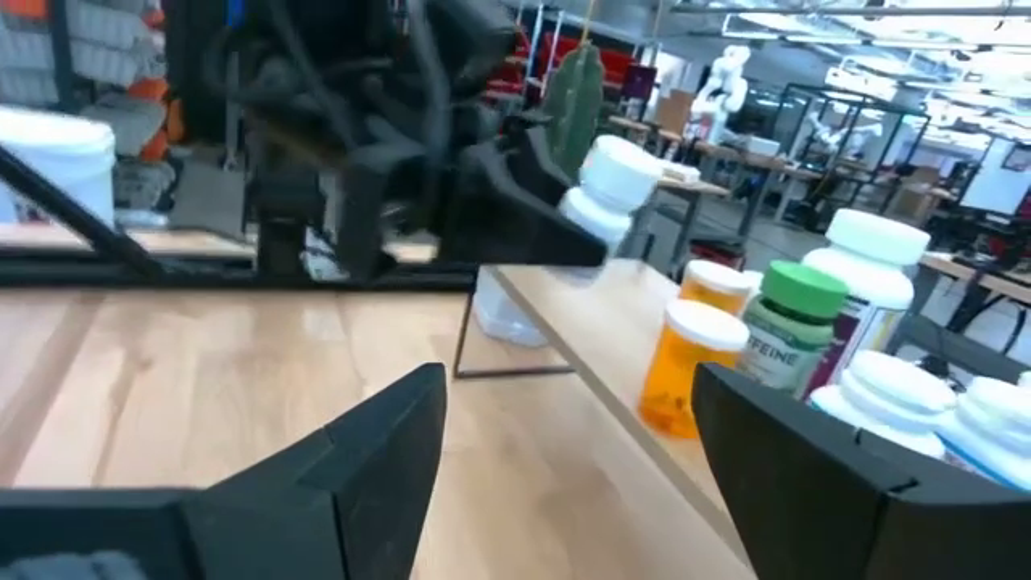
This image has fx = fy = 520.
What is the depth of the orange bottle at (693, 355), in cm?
28.7
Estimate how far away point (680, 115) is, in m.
3.58
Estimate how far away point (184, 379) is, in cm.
46.2
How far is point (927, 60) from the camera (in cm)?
479.6
